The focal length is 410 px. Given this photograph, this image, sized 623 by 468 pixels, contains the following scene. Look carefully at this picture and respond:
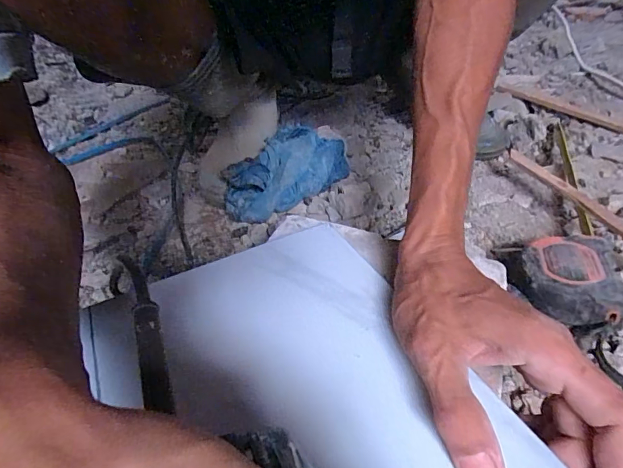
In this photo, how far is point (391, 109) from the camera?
78.7 centimetres

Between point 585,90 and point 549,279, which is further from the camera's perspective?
point 585,90

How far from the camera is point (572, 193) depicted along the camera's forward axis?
45.5 cm

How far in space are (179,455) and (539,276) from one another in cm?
35.1

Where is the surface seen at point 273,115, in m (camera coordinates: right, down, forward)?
(-0.056, -0.177, 0.616)

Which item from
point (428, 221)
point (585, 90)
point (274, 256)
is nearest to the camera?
point (428, 221)

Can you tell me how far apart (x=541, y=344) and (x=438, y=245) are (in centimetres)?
8.6

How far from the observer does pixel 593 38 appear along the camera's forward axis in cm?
99.7

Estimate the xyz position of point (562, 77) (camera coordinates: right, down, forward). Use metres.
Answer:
(0.496, -0.309, 0.807)

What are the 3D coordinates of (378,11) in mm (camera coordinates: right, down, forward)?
(74, -242, 447)

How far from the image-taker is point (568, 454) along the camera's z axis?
0.205 meters

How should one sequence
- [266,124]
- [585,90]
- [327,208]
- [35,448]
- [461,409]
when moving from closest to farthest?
[35,448] → [461,409] → [327,208] → [266,124] → [585,90]

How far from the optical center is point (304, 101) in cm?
81.5

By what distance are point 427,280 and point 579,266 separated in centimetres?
19.6

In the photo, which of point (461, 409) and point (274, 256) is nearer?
point (461, 409)

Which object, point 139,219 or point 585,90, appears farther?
point 585,90

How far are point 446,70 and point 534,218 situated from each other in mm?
264

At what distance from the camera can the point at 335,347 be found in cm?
26.2

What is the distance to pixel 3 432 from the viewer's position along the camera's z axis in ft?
0.319

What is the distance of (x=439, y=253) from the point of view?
26.5 centimetres

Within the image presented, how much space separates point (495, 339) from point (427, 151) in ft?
0.477

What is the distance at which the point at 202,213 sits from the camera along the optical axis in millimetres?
557

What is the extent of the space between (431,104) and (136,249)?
38.7 cm
